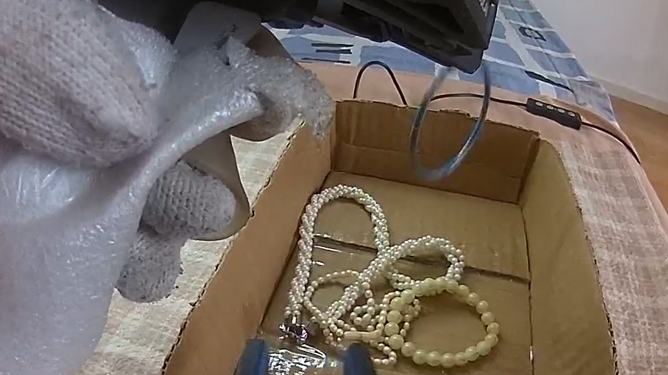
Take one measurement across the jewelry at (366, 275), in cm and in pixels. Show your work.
Actual size ≈ 12.0 cm
Opposite edges: (297, 256), (489, 310)
Size in the image = sqrt((489 - 297)^2 + (310 - 256)^2) = 199 px
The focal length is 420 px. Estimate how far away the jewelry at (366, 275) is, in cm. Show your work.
Distance from the camera = focal length * actual size / size in the image = 420 * 12.0 / 199 = 25.3 cm
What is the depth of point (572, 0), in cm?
110.9
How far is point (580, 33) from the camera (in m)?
1.181
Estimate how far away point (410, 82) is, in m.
0.466
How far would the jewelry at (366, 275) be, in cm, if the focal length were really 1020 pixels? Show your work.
Distance from the camera = focal length * actual size / size in the image = 1020 * 12.0 / 199 = 61.5 cm
